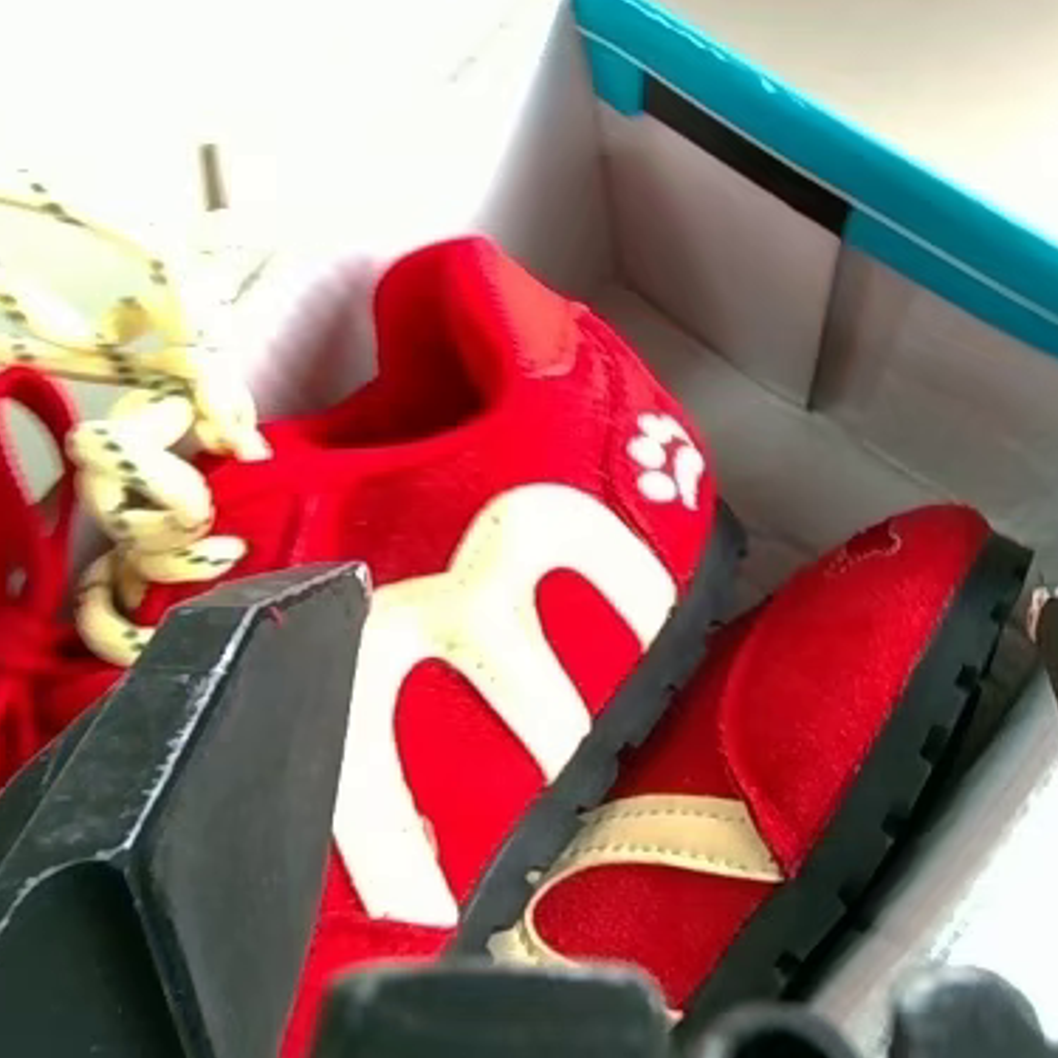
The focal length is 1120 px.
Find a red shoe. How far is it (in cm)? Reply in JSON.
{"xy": [734, 859], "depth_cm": 15.1}
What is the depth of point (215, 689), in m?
0.07
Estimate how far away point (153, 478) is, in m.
0.13
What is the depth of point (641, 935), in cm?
15.0
